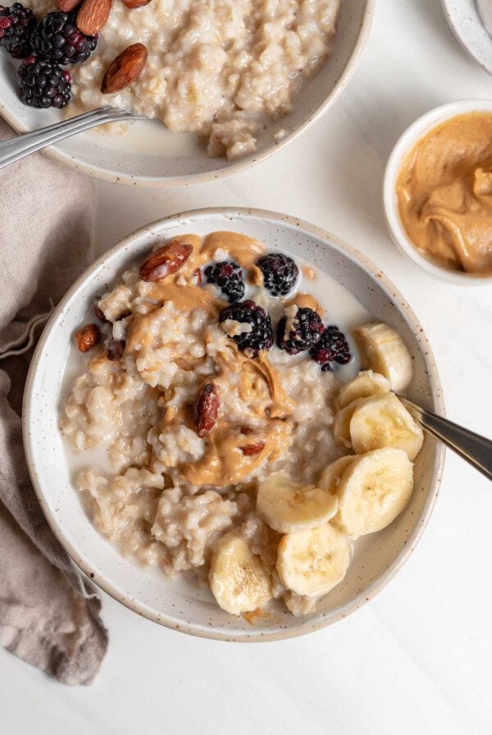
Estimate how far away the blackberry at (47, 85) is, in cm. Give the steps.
Opposite edges: (17, 82), (71, 82)
Actual size ≈ 2.2 cm
Size in pixels = 71 - 17 = 54 px
Focal length ≈ 1740 px
Distance = focal length × actual size / size in pixels = 1740 × 2.2 / 54 = 70.9 cm
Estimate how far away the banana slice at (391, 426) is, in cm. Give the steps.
Opposite edges: (349, 432), (423, 432)
Actual size ≈ 3.1 cm
Size in pixels = 423 - 349 = 74 px
Distance = focal length × actual size / size in pixels = 1740 × 3.1 / 74 = 72.9 cm
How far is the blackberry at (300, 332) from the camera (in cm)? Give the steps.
Opposite edges: (295, 304), (295, 355)
Actual size ≈ 2.1 cm
Size in pixels = 355 - 304 = 51 px
Distance = focal length × actual size / size in pixels = 1740 × 2.1 / 51 = 71.6 cm
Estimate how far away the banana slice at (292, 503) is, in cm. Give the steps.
Opposite edges: (256, 503), (338, 503)
Actual size ≈ 3.4 cm
Size in pixels = 338 - 256 = 82 px
Distance = focal length × actual size / size in pixels = 1740 × 3.4 / 82 = 72.1 cm
